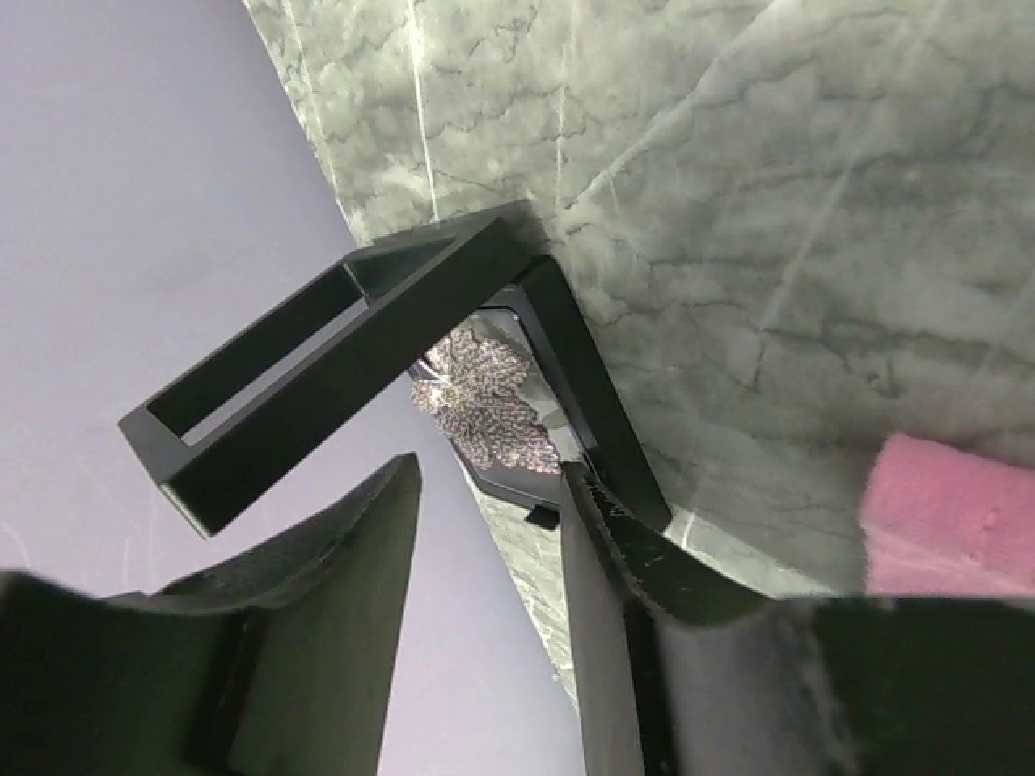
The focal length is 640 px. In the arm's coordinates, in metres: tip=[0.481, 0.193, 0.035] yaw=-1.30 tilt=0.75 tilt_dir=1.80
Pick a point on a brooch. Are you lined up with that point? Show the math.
Brooch: pixel (473, 398)
Where the gripper would land if it went straight down: (516, 445)
Error right in the image ~ -0.014 m
Error up in the image ~ 0.007 m
Image right, in the arm's axes = (cos(yaw), sin(yaw)) = (cos(-1.30), sin(-1.30)) = (0.267, -0.964)
Image up, in the arm's axes = (-sin(yaw), cos(yaw)) = (0.964, 0.267)
Move = error right * image right + error up * image up = -0.014 * (0.267, -0.964) + 0.007 * (0.964, 0.267) = (0.003, 0.015) m
New position = tip + move = (0.481, 0.193) + (0.003, 0.015) = (0.484, 0.208) m
Distance to move = sqrt(0.003**2 + 0.015**2) = 0.015 m
Lined up (within 0.02 m)? 0.015 < 0.02, so yes
